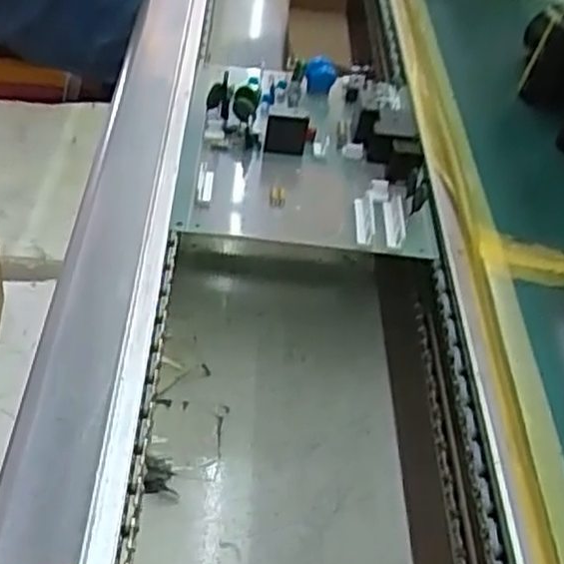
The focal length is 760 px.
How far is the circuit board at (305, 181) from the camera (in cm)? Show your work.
Edge pixels: (176, 186), (431, 215)
Actual size ≈ 15.2 cm
Size in the image = √((431 - 176)² + (215 - 186)²) = 257 px
Depth = focal length × actual size / size in the image = 760 × 15.2 / 257 = 44.9 cm
